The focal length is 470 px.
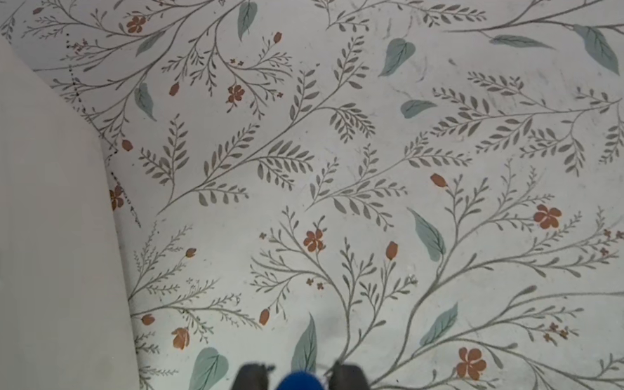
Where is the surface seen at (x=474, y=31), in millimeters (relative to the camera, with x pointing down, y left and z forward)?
(-107, -112, 318)

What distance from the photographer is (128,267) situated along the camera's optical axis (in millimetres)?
312

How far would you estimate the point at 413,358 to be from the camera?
27.7cm

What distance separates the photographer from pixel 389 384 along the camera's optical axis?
276 millimetres

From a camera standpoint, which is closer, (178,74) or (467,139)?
(467,139)

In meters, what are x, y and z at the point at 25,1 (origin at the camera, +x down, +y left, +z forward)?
(-0.156, 0.246, 0.380)

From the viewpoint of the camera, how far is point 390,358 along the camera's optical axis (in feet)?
0.91

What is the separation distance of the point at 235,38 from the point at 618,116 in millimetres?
260

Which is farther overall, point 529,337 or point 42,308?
point 529,337

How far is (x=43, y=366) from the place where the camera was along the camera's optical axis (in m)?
0.20

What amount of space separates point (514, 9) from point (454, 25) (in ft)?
0.14

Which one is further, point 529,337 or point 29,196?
point 529,337

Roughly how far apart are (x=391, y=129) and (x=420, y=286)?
9.4 cm

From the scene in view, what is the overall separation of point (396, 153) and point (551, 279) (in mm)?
109

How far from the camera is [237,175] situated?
0.32 meters

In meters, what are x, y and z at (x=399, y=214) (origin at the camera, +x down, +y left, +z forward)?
(0.009, -0.054, 0.297)

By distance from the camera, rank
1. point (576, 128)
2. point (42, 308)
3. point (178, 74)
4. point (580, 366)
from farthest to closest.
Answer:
1. point (178, 74)
2. point (576, 128)
3. point (580, 366)
4. point (42, 308)

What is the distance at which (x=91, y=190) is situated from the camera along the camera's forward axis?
28.9 cm

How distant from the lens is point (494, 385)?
268 mm

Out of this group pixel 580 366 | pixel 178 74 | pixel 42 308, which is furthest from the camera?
pixel 178 74

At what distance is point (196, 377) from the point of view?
291mm

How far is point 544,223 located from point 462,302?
6.5cm

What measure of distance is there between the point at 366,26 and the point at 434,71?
0.06 metres
